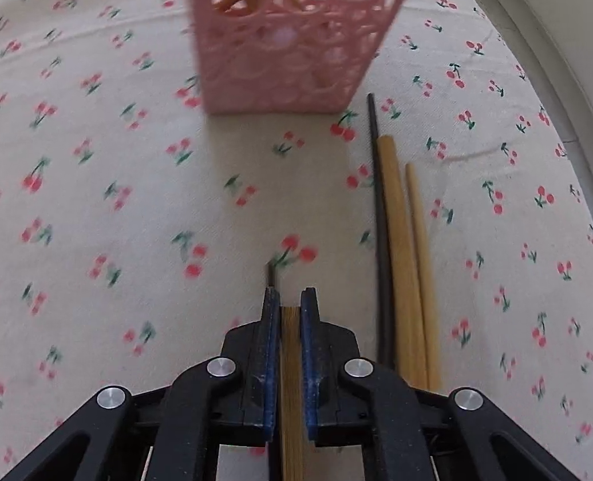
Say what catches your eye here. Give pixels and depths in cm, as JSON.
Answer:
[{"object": "tabletop", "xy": [63, 240], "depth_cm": 12.7}, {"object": "pink basket", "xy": [292, 23], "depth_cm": 9.7}]

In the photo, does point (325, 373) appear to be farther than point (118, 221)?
No

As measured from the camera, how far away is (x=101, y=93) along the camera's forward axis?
14.3 centimetres

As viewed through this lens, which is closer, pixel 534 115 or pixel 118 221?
pixel 118 221

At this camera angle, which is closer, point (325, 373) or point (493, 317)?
point (325, 373)

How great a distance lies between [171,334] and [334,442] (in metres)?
0.08

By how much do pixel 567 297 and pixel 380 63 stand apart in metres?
0.17

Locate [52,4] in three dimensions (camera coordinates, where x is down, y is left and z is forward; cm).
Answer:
(-14.9, 15.8, 14.8)

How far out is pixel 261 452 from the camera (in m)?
0.12

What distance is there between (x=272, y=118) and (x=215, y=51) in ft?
0.16

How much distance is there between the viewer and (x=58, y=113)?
0.14 metres

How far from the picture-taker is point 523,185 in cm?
16.7

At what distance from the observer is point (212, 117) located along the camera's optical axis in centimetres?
14.9

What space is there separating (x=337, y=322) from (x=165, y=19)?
0.18 m

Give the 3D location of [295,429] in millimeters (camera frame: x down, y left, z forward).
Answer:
(68, 0, 114)

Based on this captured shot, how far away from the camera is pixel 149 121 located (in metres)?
0.14

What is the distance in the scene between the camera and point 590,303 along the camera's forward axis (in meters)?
0.16

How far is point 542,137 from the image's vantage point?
17.9 centimetres
